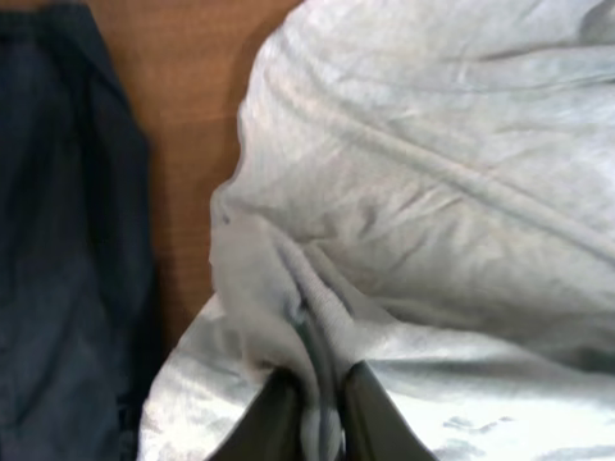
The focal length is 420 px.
- pixel (356, 40) distance from viewpoint: 22.3 cm.
- pixel (122, 147) distance from viewpoint: 21.8 cm.
- pixel (294, 105) distance from viewpoint: 22.1 cm.
- pixel (597, 163) distance from viewpoint: 20.2 cm.
